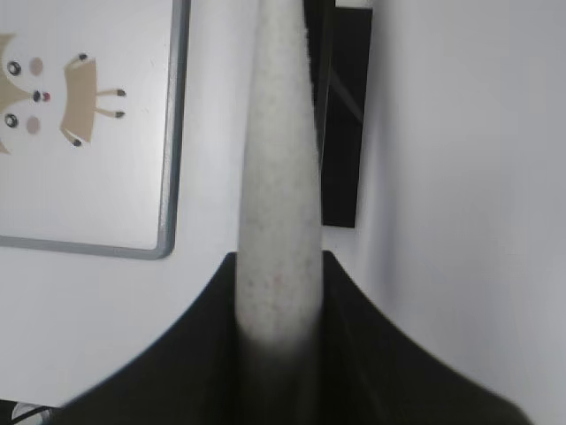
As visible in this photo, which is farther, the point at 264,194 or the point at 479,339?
the point at 479,339

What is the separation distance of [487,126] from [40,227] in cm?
33.7

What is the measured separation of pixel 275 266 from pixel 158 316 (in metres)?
0.280

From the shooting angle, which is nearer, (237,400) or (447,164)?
(237,400)

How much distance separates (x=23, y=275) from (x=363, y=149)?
10.83 inches

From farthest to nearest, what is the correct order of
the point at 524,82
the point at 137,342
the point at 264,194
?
the point at 137,342 > the point at 524,82 > the point at 264,194

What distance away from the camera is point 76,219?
32.7 centimetres

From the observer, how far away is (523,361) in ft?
1.035

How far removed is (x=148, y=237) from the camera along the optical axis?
324mm

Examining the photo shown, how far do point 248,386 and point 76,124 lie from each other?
11.62 inches

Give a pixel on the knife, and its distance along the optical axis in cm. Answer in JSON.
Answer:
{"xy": [279, 177], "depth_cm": 8.1}

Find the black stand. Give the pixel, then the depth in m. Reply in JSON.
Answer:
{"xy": [340, 133], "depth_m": 0.312}

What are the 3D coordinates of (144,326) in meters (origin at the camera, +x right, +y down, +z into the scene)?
(-0.107, 0.099, 0.332)

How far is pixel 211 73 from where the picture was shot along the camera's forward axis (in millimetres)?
320

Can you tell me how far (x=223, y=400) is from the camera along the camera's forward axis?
0.235ft

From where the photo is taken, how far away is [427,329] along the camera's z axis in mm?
319

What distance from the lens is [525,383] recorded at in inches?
12.43

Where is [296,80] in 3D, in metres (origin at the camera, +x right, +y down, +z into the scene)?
(0.002, -0.022, 0.083)

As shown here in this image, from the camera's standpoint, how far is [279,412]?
81mm
